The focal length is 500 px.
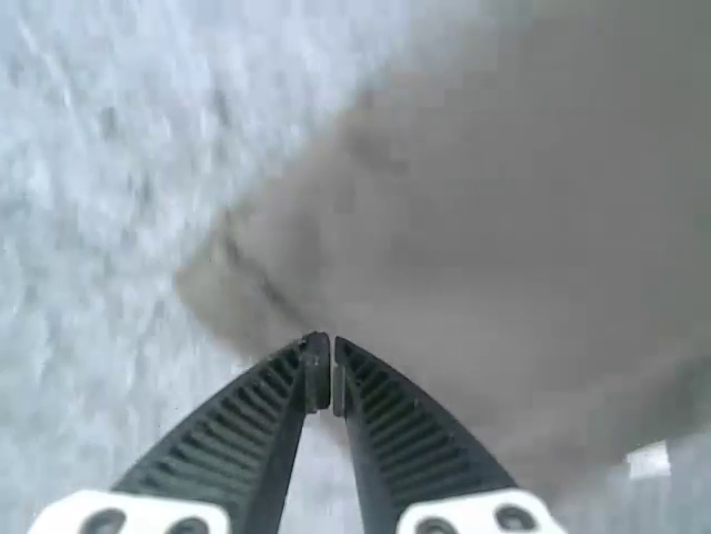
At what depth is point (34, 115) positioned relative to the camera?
151 mm

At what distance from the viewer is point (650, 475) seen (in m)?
0.20

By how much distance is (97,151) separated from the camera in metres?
0.15

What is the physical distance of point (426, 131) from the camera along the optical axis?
152mm

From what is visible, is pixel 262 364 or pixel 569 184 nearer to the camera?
pixel 262 364

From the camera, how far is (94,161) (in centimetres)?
15.6

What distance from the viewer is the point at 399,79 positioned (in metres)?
0.15

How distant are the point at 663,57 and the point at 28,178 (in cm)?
19.5

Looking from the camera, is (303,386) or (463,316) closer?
(303,386)

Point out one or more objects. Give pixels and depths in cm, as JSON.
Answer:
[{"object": "brown shirt", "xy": [467, 223], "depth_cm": 16.3}]

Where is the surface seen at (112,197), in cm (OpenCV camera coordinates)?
(-8.1, -2.2, 16.0)

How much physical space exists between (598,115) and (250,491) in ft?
0.45

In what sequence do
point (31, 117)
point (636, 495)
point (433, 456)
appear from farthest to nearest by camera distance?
point (636, 495) → point (31, 117) → point (433, 456)

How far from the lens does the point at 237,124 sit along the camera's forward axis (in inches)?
5.96

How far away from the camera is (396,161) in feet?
0.51

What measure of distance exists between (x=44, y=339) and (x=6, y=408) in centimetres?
3.8

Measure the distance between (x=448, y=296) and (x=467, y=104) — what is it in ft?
0.21

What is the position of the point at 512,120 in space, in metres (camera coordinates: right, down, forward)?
(0.044, -0.044, 0.151)
